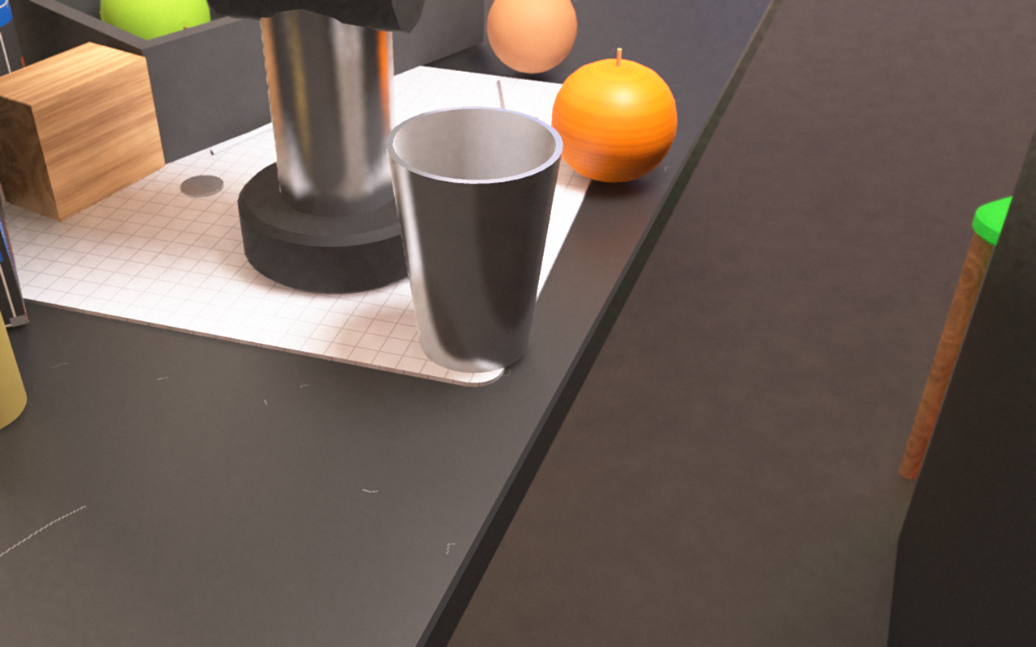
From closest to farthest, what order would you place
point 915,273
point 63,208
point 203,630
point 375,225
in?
point 203,630 → point 375,225 → point 63,208 → point 915,273

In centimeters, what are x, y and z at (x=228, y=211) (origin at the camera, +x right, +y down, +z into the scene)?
(-16.8, -6.5, 61.6)

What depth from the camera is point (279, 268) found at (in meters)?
0.54

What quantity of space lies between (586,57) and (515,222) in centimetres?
42.8

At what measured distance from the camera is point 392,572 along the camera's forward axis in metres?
0.40

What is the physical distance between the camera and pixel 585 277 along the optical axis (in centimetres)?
57.2

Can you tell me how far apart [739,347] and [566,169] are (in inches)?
51.18

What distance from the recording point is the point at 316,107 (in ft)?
1.67

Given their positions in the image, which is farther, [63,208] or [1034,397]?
[1034,397]

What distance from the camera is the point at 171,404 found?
477 millimetres

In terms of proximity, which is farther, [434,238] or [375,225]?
[375,225]

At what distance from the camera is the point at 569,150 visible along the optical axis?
2.071 feet

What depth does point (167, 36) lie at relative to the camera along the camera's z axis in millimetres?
635

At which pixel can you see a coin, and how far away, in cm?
(201, 186), 63.6 cm

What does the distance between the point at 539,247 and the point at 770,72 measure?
8.865 ft

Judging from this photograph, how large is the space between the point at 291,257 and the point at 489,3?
18.87 inches

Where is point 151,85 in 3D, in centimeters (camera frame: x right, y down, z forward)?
(-21.9, -14.2, 63.2)

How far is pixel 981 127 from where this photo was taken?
2719 mm
